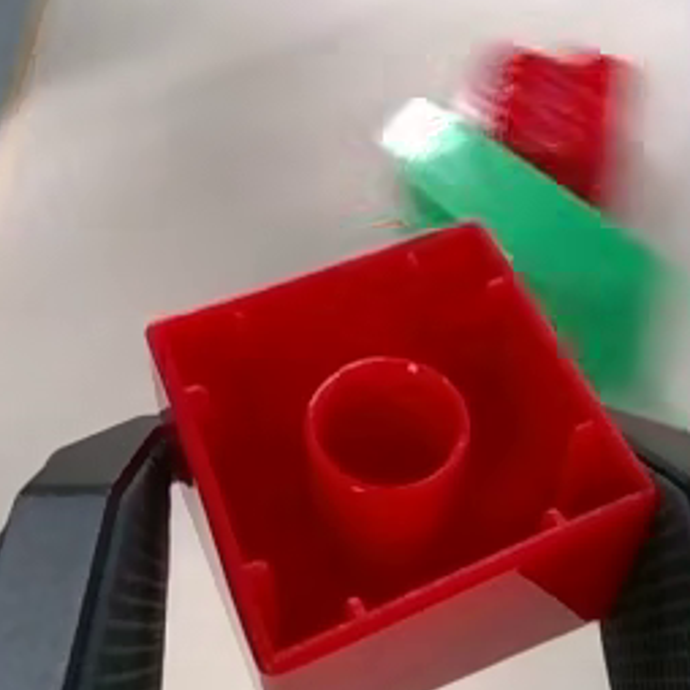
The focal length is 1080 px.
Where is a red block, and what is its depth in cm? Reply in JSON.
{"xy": [427, 501], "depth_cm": 8.4}
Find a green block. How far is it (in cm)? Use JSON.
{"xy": [590, 275], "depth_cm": 17.6}
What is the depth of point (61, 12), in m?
0.313
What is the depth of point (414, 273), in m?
0.098
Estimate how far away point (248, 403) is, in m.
0.096
